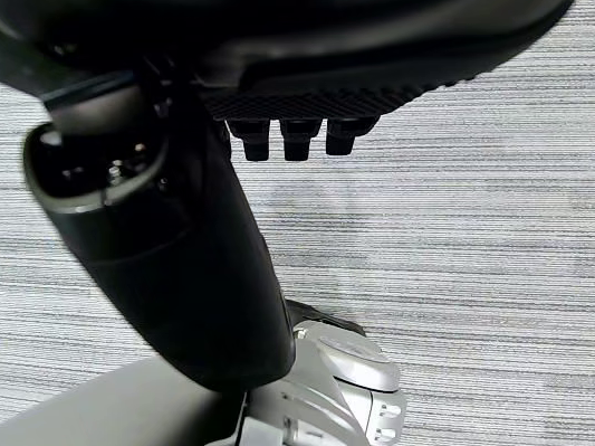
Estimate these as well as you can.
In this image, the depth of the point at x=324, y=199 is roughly 0.64 meters.
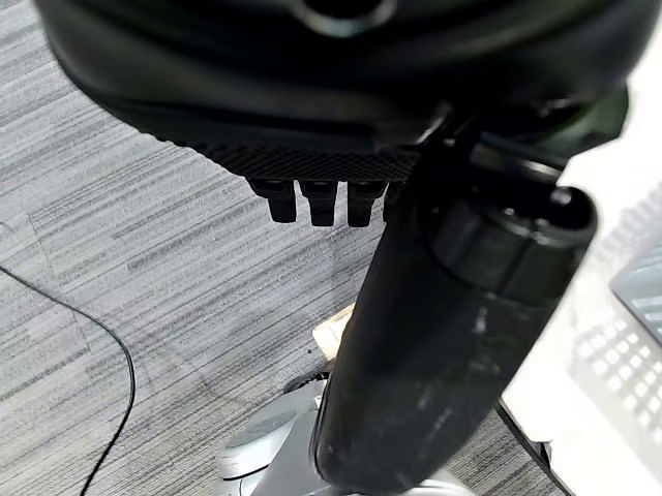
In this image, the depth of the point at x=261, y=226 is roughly 0.66 meters.
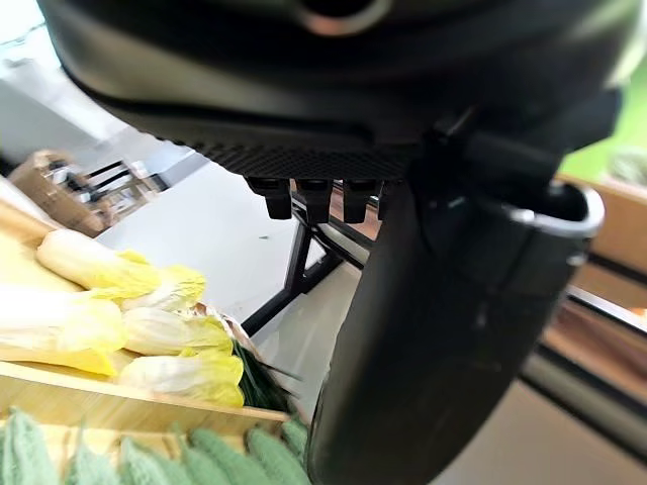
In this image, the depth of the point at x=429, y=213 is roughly 0.05 meters.
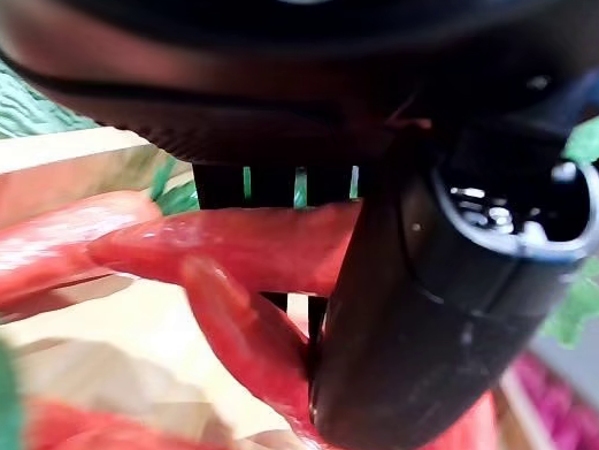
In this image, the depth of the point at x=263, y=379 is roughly 0.09 meters.
